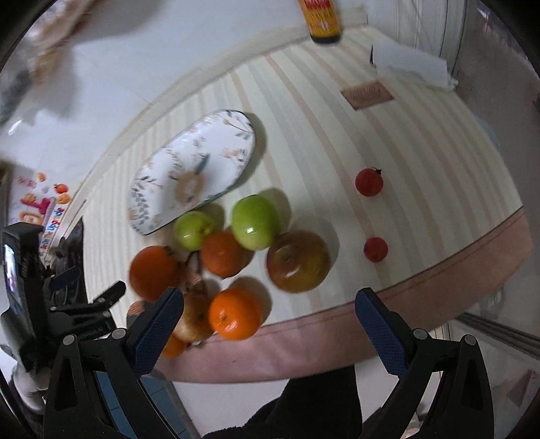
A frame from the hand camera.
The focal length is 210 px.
Which way would a fan aimed from the pear at 194,317 at the brownish apple at 298,261 push the air, right or left as seen by the camera? Right
If the pear at 194,317 and the brownish apple at 298,261 were packed into a tray keeping their left-to-right order from the photo, which end would the pear at 194,317 go in, right or left? Left
